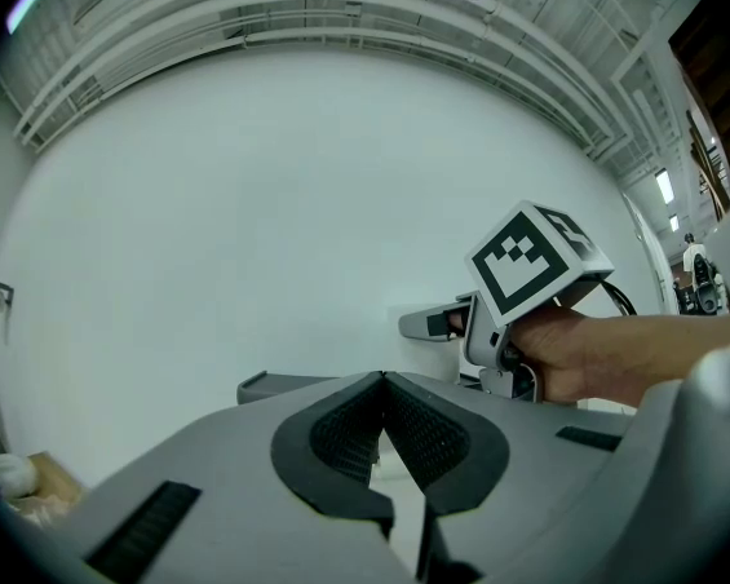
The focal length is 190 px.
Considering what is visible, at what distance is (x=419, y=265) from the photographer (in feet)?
1.056

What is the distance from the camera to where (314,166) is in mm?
345

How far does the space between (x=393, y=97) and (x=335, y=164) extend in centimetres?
41.0

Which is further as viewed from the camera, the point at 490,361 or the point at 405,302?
the point at 405,302

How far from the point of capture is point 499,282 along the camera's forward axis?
0.111 m

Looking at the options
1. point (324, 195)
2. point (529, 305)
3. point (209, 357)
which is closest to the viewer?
point (529, 305)

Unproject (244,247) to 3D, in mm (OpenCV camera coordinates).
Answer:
(-200, -71, 294)

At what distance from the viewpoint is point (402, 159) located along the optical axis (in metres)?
0.380

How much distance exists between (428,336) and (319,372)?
16.8 centimetres

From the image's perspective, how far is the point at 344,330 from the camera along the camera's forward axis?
28.7 cm

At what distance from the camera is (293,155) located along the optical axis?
1.137ft

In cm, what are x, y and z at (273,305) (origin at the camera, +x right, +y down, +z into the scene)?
(-13.8, 2.1, 28.2)

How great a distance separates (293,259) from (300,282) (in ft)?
0.131

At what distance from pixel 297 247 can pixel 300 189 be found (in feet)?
0.398

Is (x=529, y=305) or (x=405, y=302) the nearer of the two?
(x=529, y=305)

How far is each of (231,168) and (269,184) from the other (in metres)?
0.113

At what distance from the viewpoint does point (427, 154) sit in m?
0.400

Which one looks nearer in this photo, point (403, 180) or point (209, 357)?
point (209, 357)

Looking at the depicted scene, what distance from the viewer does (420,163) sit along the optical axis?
38.6cm

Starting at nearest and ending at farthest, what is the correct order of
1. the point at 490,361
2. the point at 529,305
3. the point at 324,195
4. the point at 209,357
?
the point at 529,305, the point at 490,361, the point at 209,357, the point at 324,195

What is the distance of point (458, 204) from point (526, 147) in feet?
1.978

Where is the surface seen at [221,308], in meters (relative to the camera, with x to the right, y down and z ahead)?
(-0.224, 0.028, 0.272)

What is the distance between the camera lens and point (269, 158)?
0.339m
